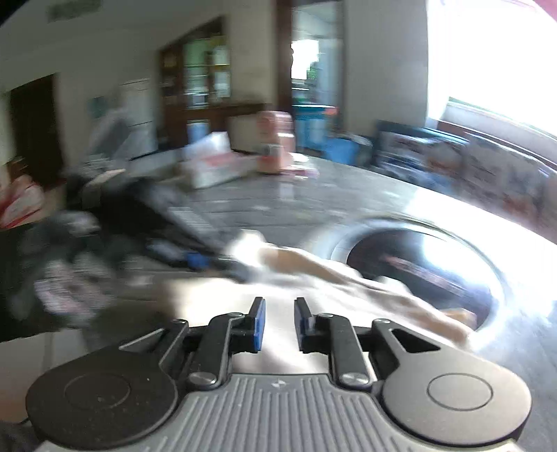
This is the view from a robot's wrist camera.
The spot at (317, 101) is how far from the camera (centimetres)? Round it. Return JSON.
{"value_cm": 383}
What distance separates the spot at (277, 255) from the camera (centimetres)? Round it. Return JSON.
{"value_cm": 29}
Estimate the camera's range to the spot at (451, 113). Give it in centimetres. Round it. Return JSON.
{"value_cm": 184}
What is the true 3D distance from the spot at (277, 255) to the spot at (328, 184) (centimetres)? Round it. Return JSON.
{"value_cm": 33}
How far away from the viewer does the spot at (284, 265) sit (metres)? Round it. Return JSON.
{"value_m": 0.29}
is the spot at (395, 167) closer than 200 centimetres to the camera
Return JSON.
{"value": true}
